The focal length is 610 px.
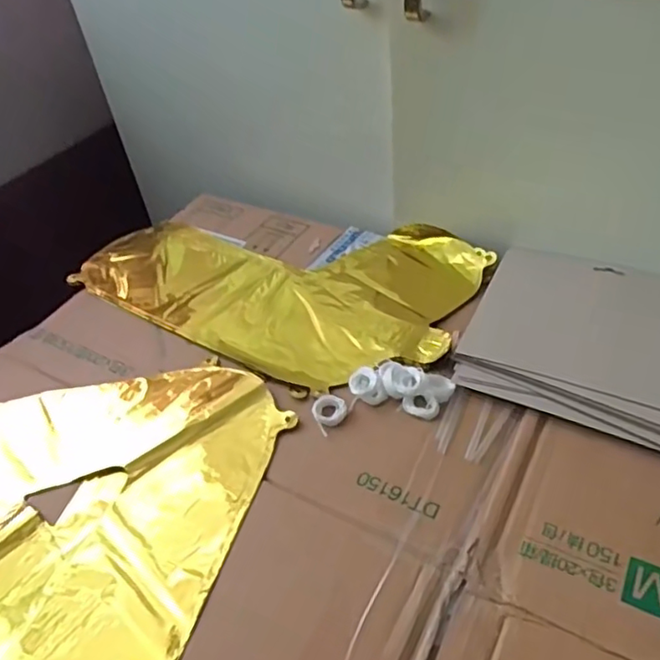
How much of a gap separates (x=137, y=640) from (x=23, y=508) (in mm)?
149

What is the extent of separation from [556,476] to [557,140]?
1.380 ft

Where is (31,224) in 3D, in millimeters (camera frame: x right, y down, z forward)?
(-490, -172, 1011)

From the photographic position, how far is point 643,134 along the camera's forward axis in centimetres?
68.6

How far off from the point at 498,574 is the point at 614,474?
0.398ft

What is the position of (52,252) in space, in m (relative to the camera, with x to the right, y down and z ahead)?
(-0.481, -0.134, 1.066)

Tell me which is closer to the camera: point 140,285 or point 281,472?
point 281,472

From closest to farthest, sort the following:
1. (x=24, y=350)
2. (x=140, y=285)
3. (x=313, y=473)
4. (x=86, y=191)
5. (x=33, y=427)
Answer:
(x=313, y=473)
(x=33, y=427)
(x=24, y=350)
(x=140, y=285)
(x=86, y=191)

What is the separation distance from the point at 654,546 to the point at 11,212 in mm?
973

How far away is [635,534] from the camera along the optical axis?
0.406m

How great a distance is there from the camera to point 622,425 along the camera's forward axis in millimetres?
466

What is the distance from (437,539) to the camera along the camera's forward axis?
0.414 metres

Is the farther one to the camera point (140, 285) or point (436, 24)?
point (140, 285)

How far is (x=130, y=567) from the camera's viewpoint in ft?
1.367

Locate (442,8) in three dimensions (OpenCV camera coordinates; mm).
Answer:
(96, -272, 528)

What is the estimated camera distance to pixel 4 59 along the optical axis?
1.154 meters

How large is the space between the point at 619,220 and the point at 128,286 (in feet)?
1.858

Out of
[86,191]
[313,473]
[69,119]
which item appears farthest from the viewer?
[69,119]

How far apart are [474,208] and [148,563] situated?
0.515 meters

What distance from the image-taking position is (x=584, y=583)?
0.384 metres

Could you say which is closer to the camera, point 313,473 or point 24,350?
point 313,473

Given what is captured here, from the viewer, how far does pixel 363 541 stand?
0.416 meters

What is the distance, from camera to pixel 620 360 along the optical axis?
659 mm
